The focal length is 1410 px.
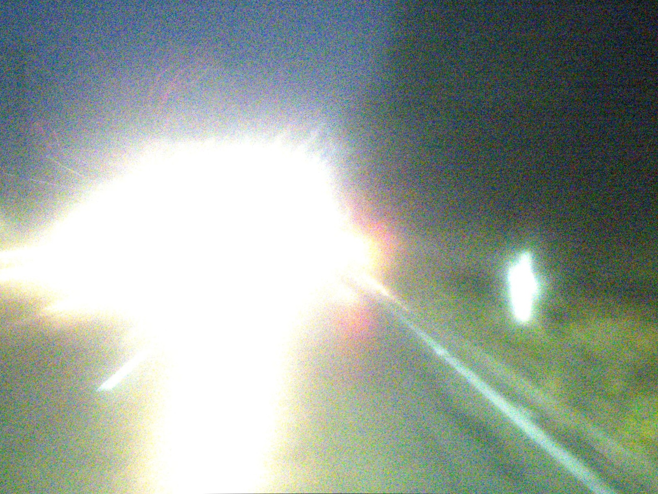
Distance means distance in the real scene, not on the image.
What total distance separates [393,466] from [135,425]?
2.66m

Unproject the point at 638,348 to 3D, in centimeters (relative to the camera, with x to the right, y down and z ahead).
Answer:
(277, 90, 1263)

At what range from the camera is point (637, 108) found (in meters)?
31.4

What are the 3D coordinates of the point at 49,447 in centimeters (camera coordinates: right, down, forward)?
(-185, 131, 929)

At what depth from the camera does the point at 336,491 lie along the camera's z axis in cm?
790

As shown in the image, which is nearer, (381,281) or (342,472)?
(342,472)

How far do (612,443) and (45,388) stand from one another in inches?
219

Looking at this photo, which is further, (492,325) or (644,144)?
(644,144)

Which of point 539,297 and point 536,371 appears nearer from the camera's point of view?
point 536,371

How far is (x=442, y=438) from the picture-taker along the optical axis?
9.92 metres

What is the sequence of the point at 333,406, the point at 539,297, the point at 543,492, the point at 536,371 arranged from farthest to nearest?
the point at 539,297 > the point at 536,371 > the point at 333,406 > the point at 543,492

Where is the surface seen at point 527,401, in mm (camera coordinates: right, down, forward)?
(1629, 1263, 11597)

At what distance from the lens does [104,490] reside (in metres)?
7.90

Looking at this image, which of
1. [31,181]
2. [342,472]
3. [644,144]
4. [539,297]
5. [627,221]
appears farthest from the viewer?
[31,181]

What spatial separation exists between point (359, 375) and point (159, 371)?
79.7 inches

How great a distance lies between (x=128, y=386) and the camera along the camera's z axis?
44.1ft

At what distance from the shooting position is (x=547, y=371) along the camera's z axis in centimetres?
1293

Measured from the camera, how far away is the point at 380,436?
10126 mm

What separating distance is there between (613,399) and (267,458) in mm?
2846

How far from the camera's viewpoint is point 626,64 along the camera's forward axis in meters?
28.2

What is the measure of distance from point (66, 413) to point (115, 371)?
8.67 feet

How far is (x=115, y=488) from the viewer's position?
26.0 feet

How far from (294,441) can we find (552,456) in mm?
1731
